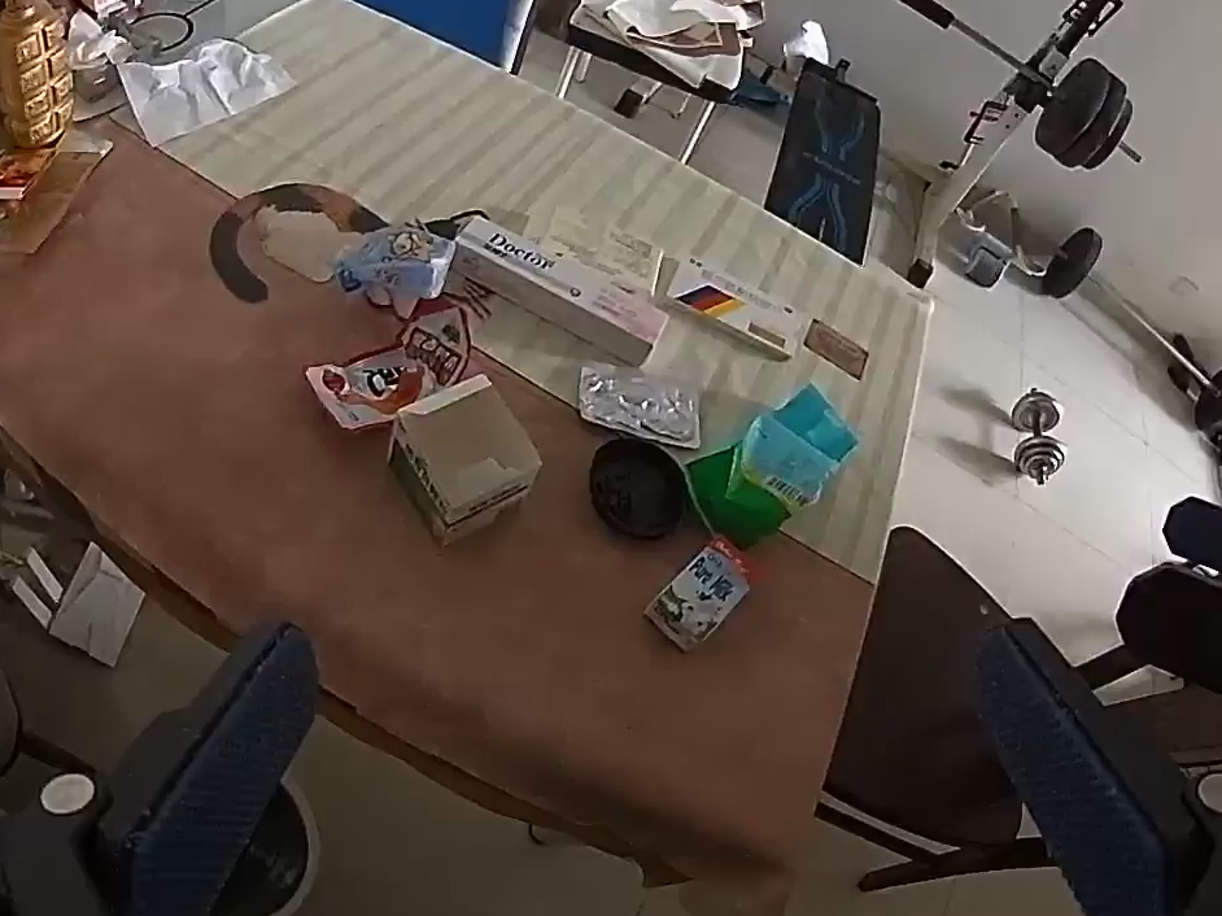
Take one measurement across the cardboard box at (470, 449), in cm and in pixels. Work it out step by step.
True size ≈ 9.2 cm
Edges: (408, 490), (515, 420)
Size in pixels = √((515 - 408)² + (490 - 420)²) = 128 px
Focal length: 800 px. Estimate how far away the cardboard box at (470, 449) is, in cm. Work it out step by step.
Distance from the camera = focal length · true size / size in pixels = 800 · 9.2 / 128 = 57.5 cm
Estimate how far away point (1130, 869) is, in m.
0.067
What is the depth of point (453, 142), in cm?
81.8
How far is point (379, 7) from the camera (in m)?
1.151
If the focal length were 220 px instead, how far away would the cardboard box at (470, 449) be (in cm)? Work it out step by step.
Distance from the camera = focal length · true size / size in pixels = 220 · 9.2 / 128 = 15.8 cm
